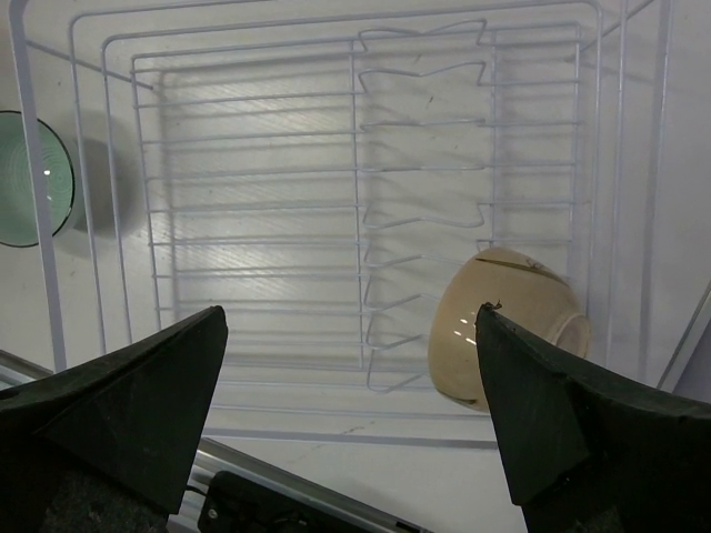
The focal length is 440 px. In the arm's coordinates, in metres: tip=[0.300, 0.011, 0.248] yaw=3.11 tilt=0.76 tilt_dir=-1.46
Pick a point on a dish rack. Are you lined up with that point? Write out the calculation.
Dish rack: at (314, 156)
Spot straight below the gripper: (398, 253)
Gap right in the picture ≈ -0.074 m
Gap up in the picture ≈ 0.084 m
Picture right, in the arm's axes = (cos(yaw), sin(yaw)) = (cos(3.11), sin(3.11)) = (-1.000, 0.032)
Picture up, in the arm's axes = (-sin(yaw), cos(yaw)) = (-0.032, -1.000)
Move = gap right × picture right + gap up × picture up = -0.074 × (-1.000, 0.032) + 0.084 × (-0.032, -1.000) = (0.071, -0.086) m
Target = tip + move = (0.300, 0.011) + (0.071, -0.086) = (0.371, -0.075) m
Length of the move = √(0.071² + (-0.086)²) = 0.112 m
Lined up (within 0.02 m)? 0.112 ≥ 0.02, so no
